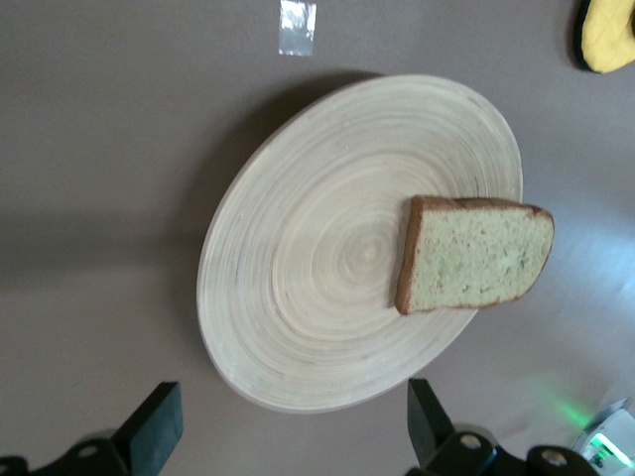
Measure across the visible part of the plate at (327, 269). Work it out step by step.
True span ≈ 28.8 cm
Opposite edges: (285, 411), (420, 76)
Span in the image = √((420 - 285)² + (411 - 76)²) = 361 px
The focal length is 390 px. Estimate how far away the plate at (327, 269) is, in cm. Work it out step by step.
Distance from the camera = focal length × true span / span in the image = 390 × 28.8 / 361 = 31.1 cm
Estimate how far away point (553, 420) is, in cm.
83.5
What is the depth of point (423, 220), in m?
0.304
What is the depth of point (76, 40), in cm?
19.6
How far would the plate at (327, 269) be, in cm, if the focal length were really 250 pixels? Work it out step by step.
Distance from the camera = focal length × true span / span in the image = 250 × 28.8 / 361 = 19.9 cm
